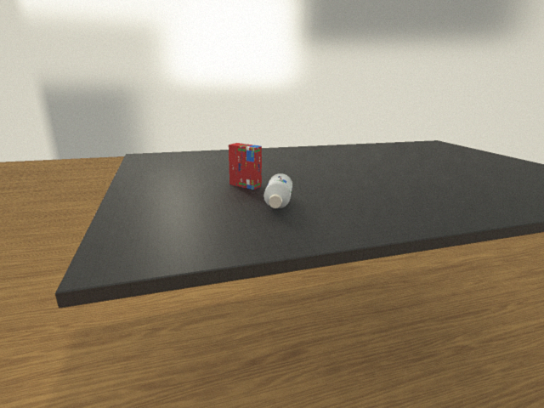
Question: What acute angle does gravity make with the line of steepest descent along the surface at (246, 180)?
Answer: About 0 degrees

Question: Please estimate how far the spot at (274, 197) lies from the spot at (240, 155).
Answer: About 24 cm

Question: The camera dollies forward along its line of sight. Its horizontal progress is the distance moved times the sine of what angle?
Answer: About 69 degrees

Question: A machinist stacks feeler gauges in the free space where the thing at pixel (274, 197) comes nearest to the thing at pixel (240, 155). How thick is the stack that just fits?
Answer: About 7 cm

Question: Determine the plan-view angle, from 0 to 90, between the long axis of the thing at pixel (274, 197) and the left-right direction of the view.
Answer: About 83 degrees

